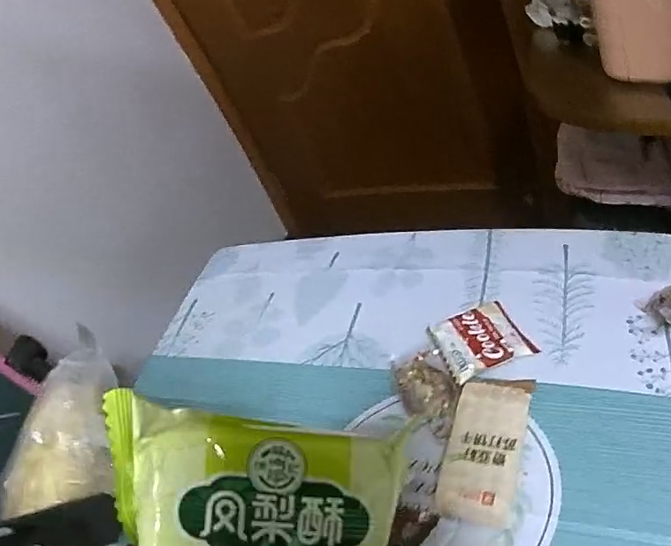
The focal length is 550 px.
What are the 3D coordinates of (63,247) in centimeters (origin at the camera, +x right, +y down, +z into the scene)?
(-58.5, -8.1, 108.1)

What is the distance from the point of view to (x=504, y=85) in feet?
4.017

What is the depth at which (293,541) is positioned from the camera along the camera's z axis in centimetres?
9.3

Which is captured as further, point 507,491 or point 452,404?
point 452,404

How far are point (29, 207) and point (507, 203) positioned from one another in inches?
47.14

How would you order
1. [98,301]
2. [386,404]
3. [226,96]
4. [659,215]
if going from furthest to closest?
[226,96]
[98,301]
[659,215]
[386,404]

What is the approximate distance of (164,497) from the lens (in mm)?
92

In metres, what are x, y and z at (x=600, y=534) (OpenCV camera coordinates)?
(0.191, 0.165, 0.311)

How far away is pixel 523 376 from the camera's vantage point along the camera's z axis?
1.420 ft

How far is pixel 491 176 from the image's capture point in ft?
4.680

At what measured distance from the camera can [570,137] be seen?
1000 mm

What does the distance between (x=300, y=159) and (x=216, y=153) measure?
24.9 cm

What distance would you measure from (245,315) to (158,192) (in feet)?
2.744

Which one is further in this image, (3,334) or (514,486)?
(3,334)

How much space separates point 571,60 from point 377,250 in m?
0.497

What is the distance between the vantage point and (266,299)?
2.059 feet

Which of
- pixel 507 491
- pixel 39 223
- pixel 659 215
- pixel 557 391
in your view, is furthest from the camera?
pixel 39 223

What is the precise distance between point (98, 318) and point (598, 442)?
1.091 meters

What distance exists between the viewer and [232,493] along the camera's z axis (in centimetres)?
9.3

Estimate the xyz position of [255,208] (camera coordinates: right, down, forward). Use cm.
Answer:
(-24.2, -20.6, 168.2)

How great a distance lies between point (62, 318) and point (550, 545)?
1.064 m

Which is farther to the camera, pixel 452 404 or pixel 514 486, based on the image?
pixel 452 404

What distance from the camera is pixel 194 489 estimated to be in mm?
93
